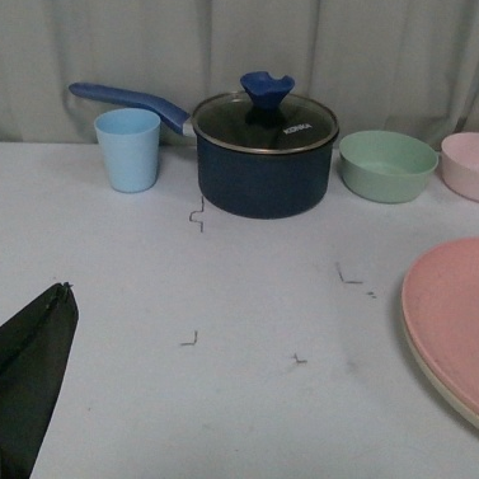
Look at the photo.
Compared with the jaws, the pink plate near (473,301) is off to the right.
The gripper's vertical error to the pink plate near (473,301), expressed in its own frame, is 249 millimetres down.
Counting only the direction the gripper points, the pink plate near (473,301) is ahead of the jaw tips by 259 millimetres.
